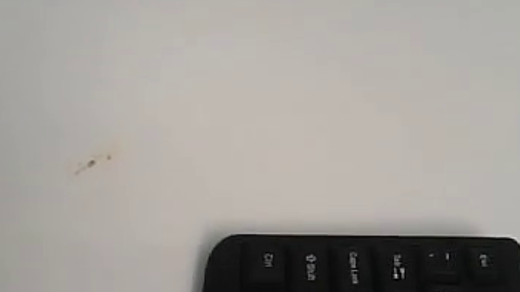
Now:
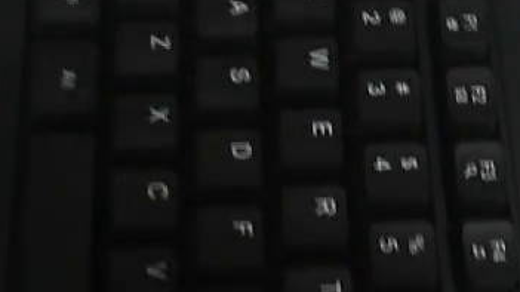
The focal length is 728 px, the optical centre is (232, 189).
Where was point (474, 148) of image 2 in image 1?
out of view
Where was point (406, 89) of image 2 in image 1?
out of view
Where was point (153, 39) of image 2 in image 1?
out of view
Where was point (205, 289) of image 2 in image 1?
out of view
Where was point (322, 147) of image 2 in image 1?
out of view
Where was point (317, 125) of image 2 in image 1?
out of view
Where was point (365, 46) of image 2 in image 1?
out of view
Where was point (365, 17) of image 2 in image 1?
out of view
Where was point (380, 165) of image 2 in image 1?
out of view
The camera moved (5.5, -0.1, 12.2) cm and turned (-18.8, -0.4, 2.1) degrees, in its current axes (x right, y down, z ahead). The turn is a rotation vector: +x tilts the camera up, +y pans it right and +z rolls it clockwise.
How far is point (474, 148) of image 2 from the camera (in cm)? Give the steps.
In image 1: out of view, so can't triangulate
Depth ≈ 16.5 cm
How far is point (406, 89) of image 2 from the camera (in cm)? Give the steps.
In image 1: out of view, so can't triangulate
Depth ≈ 16.9 cm
